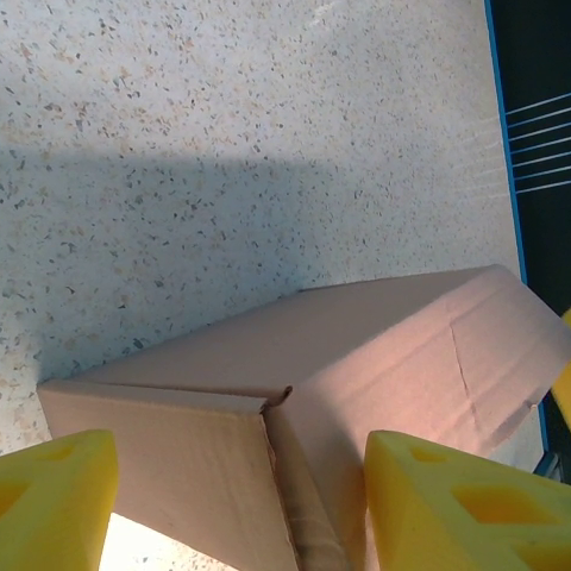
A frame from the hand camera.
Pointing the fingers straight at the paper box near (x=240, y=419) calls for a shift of 0.0 cm to the right and 1.1 cm up.
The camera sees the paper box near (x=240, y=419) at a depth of 8.7 cm.
